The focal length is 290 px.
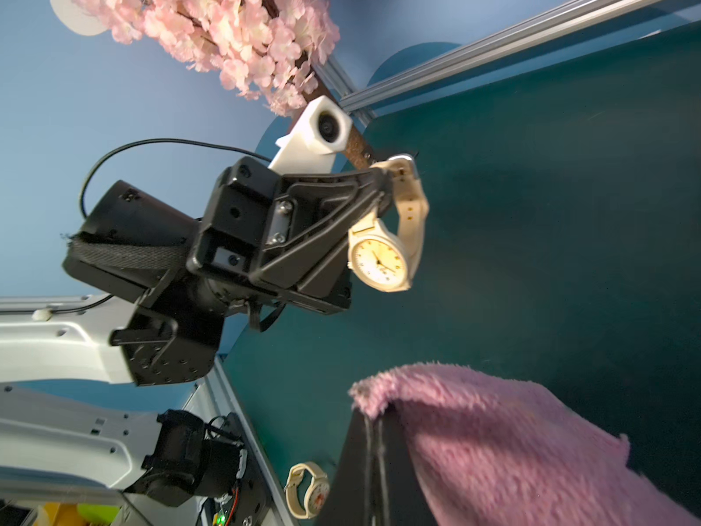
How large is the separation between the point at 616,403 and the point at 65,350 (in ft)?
1.452

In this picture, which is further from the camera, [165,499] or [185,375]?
[165,499]

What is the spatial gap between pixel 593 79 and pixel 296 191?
493mm

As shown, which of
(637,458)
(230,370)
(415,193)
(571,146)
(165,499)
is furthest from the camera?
(230,370)

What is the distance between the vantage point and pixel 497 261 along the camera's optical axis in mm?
363

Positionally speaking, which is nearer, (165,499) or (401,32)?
(165,499)

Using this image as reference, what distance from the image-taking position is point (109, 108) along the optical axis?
0.584 metres

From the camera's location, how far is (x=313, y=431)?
0.429 m

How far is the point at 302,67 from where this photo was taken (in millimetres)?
453

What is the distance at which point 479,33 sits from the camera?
0.515m

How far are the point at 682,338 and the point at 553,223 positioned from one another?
155 millimetres

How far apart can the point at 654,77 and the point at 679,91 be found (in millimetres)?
43

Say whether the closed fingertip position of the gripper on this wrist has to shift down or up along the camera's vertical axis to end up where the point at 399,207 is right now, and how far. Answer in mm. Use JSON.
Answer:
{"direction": "up", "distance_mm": 76}

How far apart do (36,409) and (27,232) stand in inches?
15.12

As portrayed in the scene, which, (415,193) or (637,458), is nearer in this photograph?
(415,193)

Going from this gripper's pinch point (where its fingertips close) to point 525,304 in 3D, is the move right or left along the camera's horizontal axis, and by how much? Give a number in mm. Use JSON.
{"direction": "right", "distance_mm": 186}

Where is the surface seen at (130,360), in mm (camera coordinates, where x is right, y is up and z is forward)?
(-173, -71, 248)

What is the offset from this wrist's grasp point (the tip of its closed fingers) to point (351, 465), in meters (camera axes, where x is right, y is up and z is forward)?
(-0.006, 0.000, -0.023)

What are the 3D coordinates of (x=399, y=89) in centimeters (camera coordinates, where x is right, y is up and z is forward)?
(11.6, 38.0, 66.5)

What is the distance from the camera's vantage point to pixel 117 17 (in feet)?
1.483

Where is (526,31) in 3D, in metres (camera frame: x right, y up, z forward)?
(0.277, 0.338, 0.428)

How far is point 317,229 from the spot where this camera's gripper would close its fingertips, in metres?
0.091

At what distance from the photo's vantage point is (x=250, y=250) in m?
0.181

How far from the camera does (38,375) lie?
0.886ft

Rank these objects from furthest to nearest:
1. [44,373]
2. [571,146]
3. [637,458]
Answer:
[571,146], [44,373], [637,458]

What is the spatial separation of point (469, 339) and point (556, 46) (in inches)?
18.53

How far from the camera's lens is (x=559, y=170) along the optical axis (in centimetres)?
36.5
